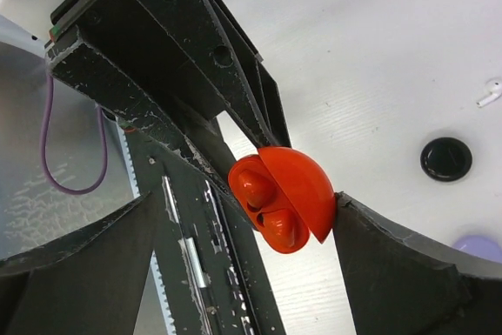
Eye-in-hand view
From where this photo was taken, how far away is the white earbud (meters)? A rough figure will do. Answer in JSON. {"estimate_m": 0.36}
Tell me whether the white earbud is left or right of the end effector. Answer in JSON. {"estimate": "right"}
